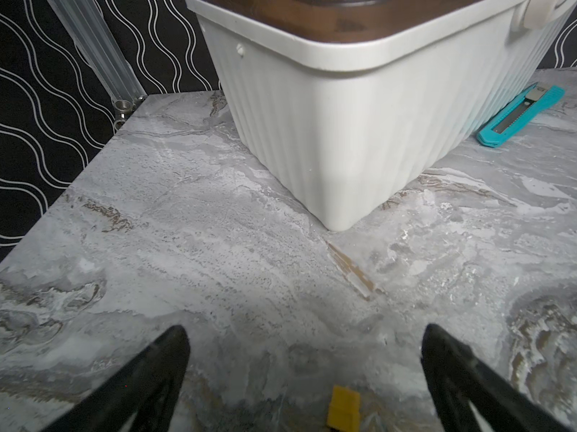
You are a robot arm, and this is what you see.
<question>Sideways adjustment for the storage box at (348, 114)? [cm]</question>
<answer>About 2.0 cm to the right.</answer>
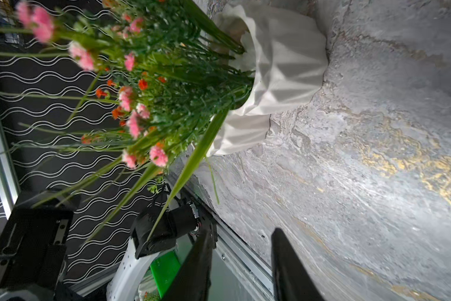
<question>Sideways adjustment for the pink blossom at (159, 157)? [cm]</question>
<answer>About 4.2 cm to the left.</answer>
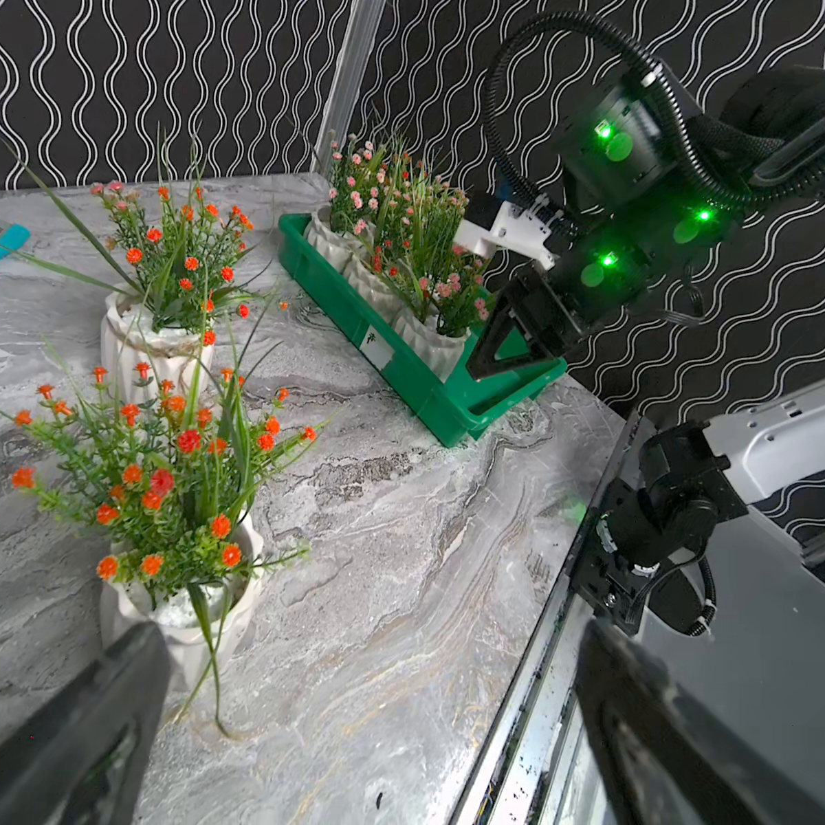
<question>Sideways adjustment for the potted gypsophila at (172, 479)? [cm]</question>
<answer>About 7.8 cm to the left.</answer>
